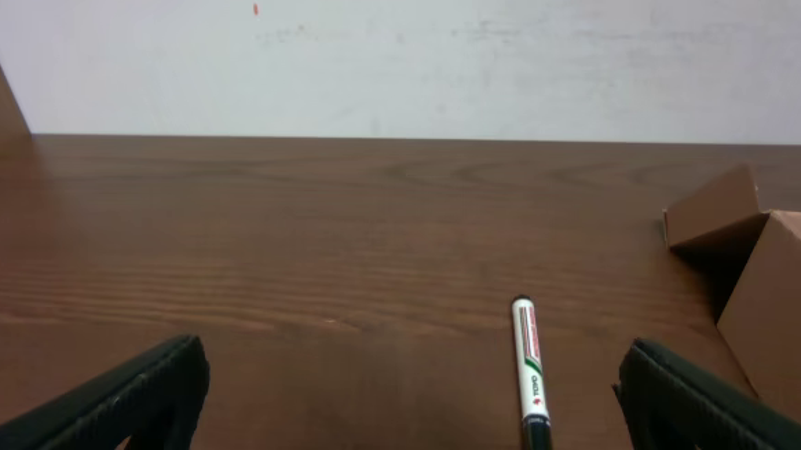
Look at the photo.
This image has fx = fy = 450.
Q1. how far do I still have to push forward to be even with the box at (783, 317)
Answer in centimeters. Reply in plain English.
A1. The along-axis distance from the fingertips to the box at (783, 317) works out to 12.8 cm.

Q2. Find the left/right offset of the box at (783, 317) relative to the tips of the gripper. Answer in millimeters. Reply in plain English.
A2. The side-to-side move that centers the gripper on the box at (783, 317) is 215 mm right.

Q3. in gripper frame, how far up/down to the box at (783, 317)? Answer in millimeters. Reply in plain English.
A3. In the end effector's frame, the vertical correction needed to align with the box at (783, 317) is 97 mm down.

